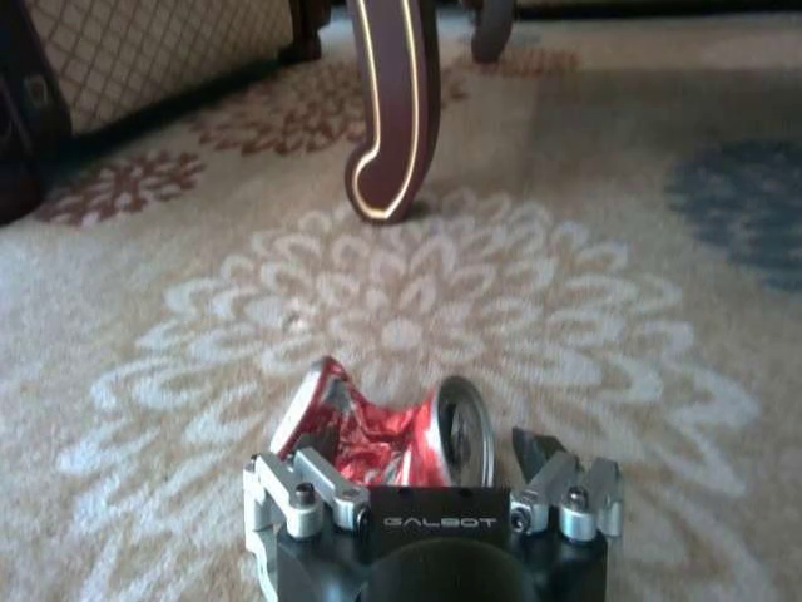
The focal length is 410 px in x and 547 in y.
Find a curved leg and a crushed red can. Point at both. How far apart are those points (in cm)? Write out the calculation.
Curved leg: at (394, 30), depth ≈ 35.6 cm
Crushed red can: at (432, 444), depth ≈ 18.9 cm
Difference in the image plane ≈ 23.0 cm
Depth difference = 35.6 − 18.9 = 16.7 cm
Total distance = √(difference in the image plane² + depth difference²) = √(23.0² + 16.7²) = 28.4 cm
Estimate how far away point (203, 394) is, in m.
0.278
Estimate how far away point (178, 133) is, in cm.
70.1
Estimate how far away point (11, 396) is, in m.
0.287
